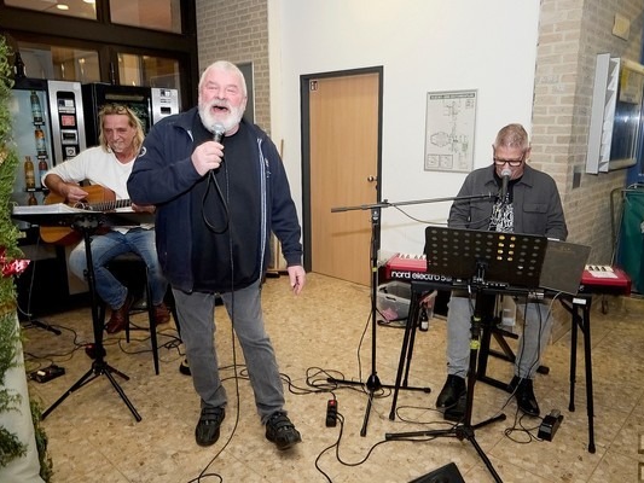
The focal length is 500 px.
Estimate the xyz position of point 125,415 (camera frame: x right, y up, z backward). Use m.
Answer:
(-0.96, -0.86, -2.46)

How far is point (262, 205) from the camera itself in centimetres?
205

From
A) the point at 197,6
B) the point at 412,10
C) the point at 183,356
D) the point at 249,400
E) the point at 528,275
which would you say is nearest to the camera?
the point at 528,275

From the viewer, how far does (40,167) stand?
12.0 feet

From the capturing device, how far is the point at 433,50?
363 cm

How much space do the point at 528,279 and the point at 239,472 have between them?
1.37 meters

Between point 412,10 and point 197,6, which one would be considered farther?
point 197,6

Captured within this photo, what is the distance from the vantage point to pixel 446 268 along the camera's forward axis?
6.29 ft

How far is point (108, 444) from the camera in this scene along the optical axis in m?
2.23

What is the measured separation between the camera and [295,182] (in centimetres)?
493

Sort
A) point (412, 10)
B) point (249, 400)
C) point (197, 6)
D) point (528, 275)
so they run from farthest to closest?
1. point (197, 6)
2. point (412, 10)
3. point (249, 400)
4. point (528, 275)

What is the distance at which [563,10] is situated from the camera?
2.94 metres

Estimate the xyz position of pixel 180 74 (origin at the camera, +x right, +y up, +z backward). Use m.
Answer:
(-1.51, 1.79, -5.33)

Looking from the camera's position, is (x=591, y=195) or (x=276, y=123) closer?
(x=591, y=195)

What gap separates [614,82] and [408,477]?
2.82 meters

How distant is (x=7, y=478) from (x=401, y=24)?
3621 millimetres

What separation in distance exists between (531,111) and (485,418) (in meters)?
1.97

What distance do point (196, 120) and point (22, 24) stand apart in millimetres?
3152

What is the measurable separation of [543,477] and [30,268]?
11.9ft

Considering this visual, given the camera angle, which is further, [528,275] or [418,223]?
[418,223]

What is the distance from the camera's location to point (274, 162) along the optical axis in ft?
7.01

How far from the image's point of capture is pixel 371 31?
3979 millimetres

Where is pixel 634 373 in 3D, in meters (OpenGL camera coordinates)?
(1.80, -0.76, -2.81)
